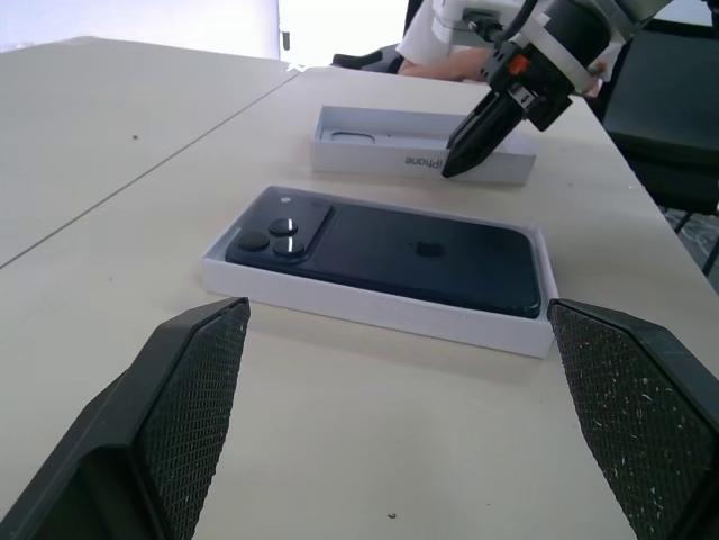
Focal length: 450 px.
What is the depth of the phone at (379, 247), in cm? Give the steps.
Real size ≈ 15.9 cm
Endpoints: (238, 222), (537, 277)
Size in pixels = √((537 - 238)² + (277 - 222)²) = 304 px
Depth = focal length × real size / size in pixels = 450 × 15.9 / 304 = 23.5 cm
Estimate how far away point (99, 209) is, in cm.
28.5
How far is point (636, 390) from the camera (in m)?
0.071
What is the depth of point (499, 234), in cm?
25.5
